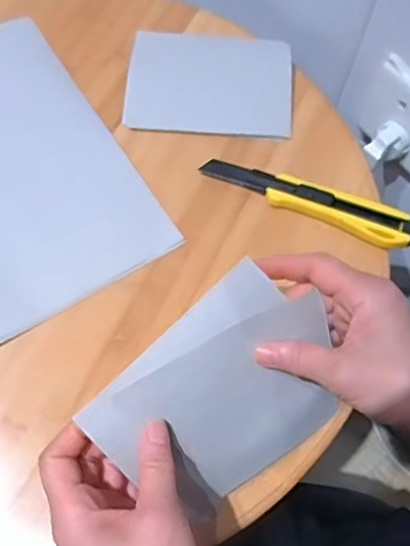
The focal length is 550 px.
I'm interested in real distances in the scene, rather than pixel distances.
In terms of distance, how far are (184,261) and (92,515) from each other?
23.5 centimetres

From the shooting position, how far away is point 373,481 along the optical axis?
2.918 feet

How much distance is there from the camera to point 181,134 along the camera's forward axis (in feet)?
1.692

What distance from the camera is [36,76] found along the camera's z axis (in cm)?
53.7

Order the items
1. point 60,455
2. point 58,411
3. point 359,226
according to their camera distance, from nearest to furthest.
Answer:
point 60,455
point 58,411
point 359,226

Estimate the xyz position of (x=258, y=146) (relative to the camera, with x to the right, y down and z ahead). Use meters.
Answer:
(0.049, -0.117, 0.519)

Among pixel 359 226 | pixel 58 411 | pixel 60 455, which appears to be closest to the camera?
pixel 60 455

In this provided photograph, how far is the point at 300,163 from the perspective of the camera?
514mm

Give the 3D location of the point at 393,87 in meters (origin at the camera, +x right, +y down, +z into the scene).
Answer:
(0.167, -0.165, 0.507)

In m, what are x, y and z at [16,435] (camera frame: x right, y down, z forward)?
(-0.141, 0.122, 0.396)

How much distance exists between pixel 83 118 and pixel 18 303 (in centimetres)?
18.8

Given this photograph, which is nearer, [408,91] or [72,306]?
[72,306]

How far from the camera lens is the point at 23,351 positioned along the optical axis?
0.424 metres

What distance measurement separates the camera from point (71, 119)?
20.59 inches

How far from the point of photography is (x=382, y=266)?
1.558ft

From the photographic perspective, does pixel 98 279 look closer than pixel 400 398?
No

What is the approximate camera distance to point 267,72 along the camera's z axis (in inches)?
21.67

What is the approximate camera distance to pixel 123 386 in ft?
1.053

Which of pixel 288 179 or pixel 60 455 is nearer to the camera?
pixel 60 455

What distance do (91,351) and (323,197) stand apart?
23.7cm

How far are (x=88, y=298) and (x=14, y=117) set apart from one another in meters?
0.201

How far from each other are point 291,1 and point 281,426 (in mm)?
428

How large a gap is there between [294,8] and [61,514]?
51.7 centimetres
